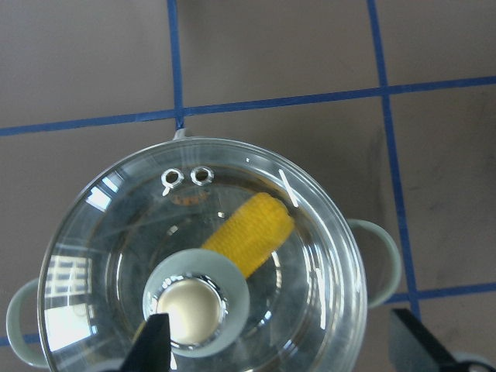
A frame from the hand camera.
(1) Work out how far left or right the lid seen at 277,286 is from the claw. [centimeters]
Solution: Right 1.5 cm.
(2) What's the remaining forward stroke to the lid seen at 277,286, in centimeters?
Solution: 19.4 cm.
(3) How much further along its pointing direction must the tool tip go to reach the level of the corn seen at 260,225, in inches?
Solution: 6.0 in.
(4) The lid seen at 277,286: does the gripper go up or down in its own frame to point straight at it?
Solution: Down.
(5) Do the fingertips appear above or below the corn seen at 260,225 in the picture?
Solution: Below.
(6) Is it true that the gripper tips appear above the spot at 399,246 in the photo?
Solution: No.
